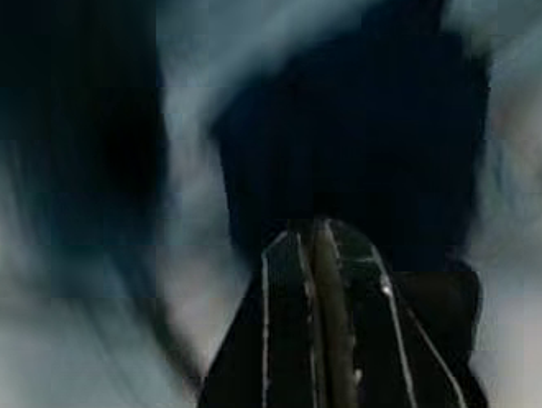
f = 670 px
Give me the direct distance from point column 332, row 329 to point column 132, row 380. (in mm)
739 mm
I want the one farther from the camera, point column 132, row 400 or point column 332, row 329.
point column 132, row 400
Depth to point column 78, row 359, please. (in mm)
796 mm
What distance separates point column 225, row 407 from the camera, in mm?
73 mm
How far is point column 132, row 380 from where the picture was taken, in mm?
773 mm
Measure how far point column 225, row 407 and point column 537, row 173 are from each other. (in mm)
766 mm
Range to point column 537, row 173, in mm?
770 mm
